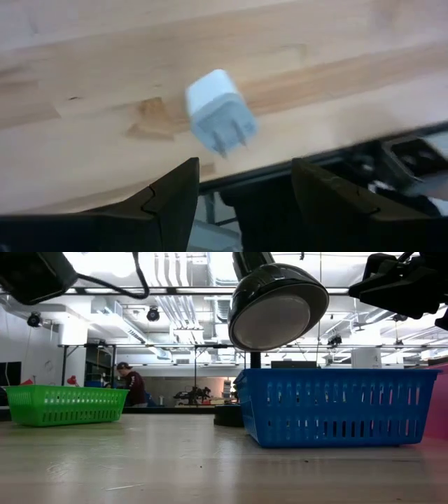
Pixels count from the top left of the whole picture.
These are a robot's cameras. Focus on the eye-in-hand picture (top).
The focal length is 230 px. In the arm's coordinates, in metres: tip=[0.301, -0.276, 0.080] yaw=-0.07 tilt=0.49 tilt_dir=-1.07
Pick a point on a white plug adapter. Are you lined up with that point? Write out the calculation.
White plug adapter: pixel (218, 111)
Where the gripper would land: (231, 132)
Error right in the image ≈ -0.006 m
Error up in the image ≈ 0.014 m
Image right, in the arm's axes = (cos(yaw), sin(yaw)) = (cos(-0.07), sin(-0.07)) = (0.998, -0.070)
Image up, in the arm's axes = (-sin(yaw), cos(yaw)) = (0.070, 0.998)
Move = error right * image right + error up * image up = -0.006 * (0.998, -0.070) + 0.014 * (0.070, 0.998) = (-0.005, 0.014) m
New position = tip + move = (0.301, -0.276) + (-0.005, 0.014) = (0.296, -0.262) m
Distance to move = sqrt((-0.005)^2 + 0.014^2) = 0.015 m
Lined up (within 0.02 m)? 0.015 < 0.02, so yes
